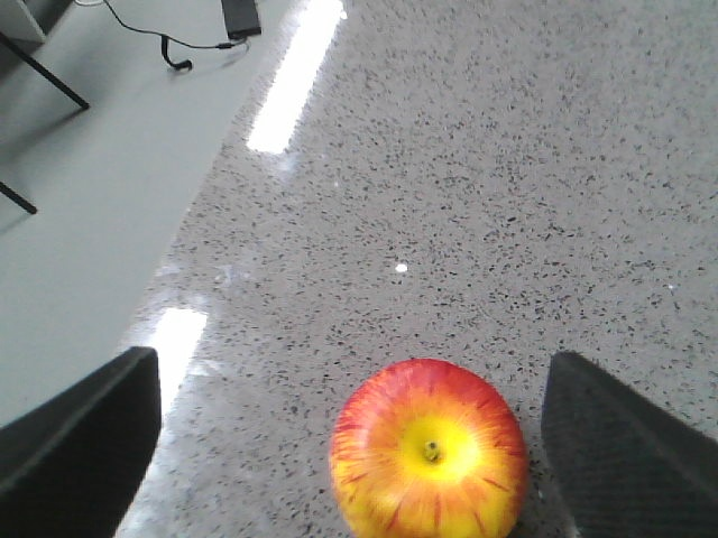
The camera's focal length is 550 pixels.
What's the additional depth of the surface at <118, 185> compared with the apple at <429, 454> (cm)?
123.4 cm.

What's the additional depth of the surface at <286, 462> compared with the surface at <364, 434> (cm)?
5.4 cm.

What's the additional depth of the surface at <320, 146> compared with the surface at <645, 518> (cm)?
27.3 cm.

